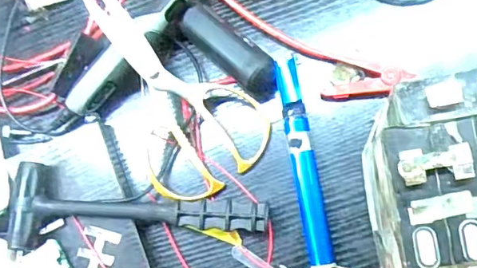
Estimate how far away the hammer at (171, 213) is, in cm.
39.7
